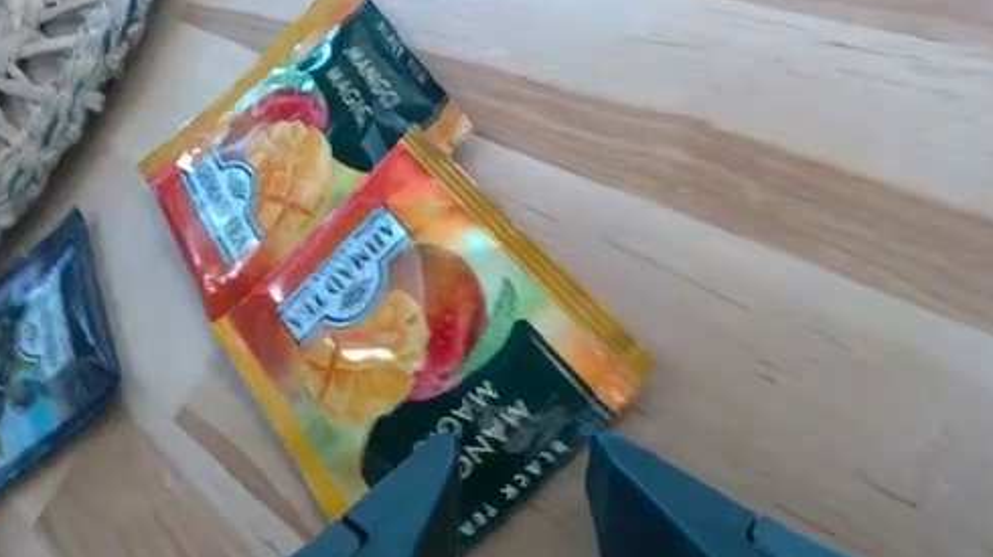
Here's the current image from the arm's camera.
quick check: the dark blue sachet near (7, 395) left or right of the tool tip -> left
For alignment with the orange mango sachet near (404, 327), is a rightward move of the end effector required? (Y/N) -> N
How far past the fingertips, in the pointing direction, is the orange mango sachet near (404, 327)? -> 3 cm
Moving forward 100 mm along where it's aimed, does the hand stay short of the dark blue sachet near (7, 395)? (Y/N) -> N
